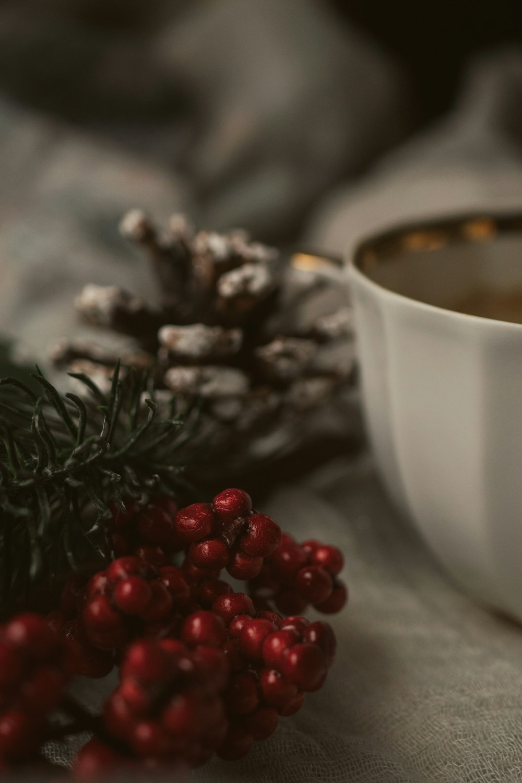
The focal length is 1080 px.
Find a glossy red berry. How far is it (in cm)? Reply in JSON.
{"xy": [146, 662], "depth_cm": 19.3}
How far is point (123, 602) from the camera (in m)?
0.214
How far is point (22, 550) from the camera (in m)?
0.237
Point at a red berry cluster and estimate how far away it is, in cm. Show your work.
Pixel: (173, 695)
Edge pixels: (143, 757), (209, 613)
Span in the image = √((209 − 143)² + (757 − 613)²) = 158 px
Physical span ≈ 2.9 cm
Depth = focal length × physical span ÷ span in the image = 1080 × 2.9 ÷ 158 = 19.8 cm
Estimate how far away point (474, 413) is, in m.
0.268
